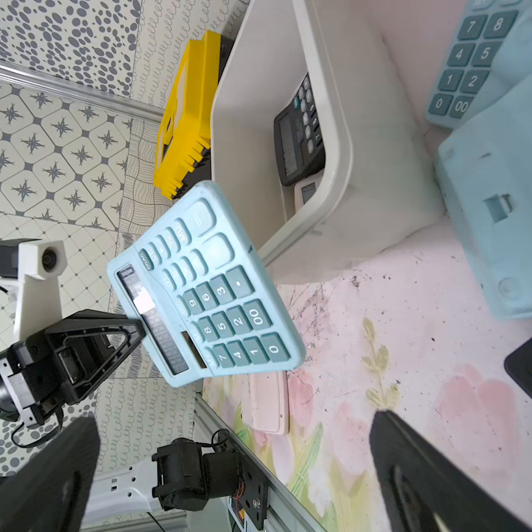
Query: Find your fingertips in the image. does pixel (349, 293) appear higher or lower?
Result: In the image, pixel (349, 293) appears higher than the fingertips.
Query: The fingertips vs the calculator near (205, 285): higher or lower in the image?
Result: The fingertips are lower in the image.
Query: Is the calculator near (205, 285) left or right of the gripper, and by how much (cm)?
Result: Just about 1.8 centimetres to the left.
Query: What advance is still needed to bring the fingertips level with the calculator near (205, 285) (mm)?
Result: I'd say 101 millimetres.
